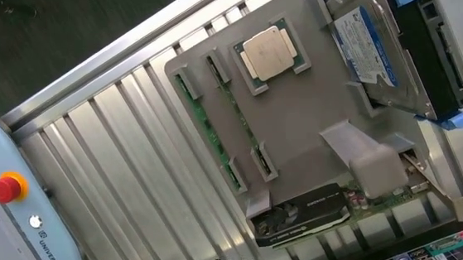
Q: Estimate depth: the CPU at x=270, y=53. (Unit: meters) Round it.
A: 0.32
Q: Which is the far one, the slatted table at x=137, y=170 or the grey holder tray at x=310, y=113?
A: slatted table
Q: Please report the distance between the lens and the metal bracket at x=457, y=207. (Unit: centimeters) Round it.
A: 23
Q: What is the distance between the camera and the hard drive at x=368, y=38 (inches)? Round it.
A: 9
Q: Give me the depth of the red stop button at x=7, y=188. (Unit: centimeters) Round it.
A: 36
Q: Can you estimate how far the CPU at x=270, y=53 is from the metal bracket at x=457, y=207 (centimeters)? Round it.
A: 20
